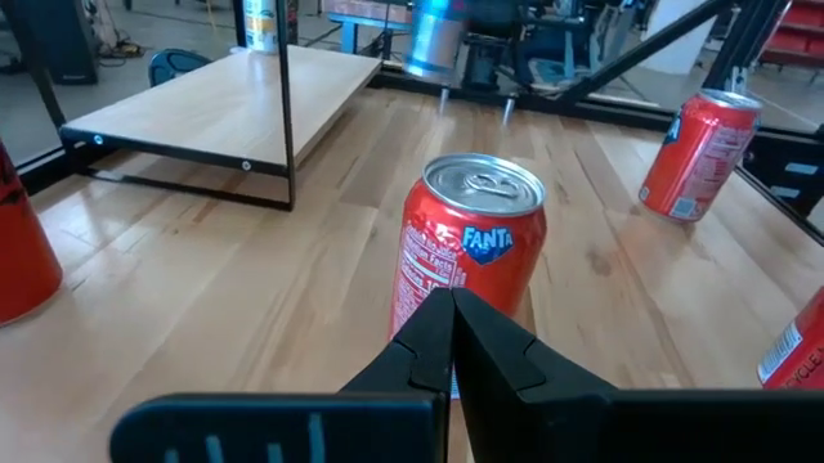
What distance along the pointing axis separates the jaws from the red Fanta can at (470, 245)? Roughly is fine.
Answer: 58 millimeters forward.
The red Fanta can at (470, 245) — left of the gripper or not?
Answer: No
